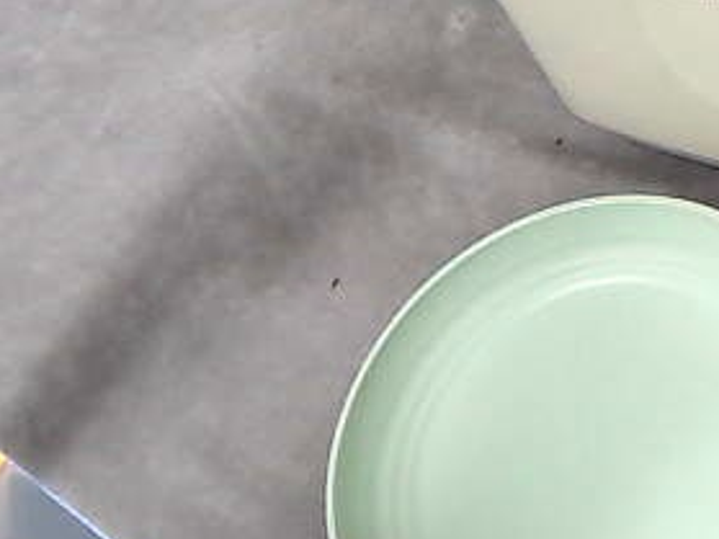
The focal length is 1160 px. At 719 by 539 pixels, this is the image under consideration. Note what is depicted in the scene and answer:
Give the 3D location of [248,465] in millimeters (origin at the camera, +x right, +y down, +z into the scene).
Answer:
(-48, 86, 511)

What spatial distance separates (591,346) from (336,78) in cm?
23.7

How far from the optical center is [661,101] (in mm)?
421

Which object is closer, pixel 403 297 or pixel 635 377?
pixel 635 377

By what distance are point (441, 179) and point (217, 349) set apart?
0.13 meters

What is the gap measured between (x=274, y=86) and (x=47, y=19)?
0.23 m

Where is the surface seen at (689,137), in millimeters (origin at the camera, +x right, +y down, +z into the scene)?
(124, -50, 434)

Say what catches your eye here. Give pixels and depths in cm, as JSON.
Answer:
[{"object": "plate", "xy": [591, 450], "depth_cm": 41.5}]

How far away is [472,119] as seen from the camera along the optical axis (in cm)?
54.6

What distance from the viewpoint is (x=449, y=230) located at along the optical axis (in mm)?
520

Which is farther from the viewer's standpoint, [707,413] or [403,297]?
[403,297]

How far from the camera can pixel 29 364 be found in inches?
24.77

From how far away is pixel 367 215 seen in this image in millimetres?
552

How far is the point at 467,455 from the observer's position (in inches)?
17.57

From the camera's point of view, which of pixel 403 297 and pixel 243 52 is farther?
pixel 243 52

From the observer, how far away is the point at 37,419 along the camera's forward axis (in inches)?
23.74

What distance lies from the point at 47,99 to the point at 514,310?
39.6 centimetres

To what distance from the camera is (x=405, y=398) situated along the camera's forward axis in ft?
1.53
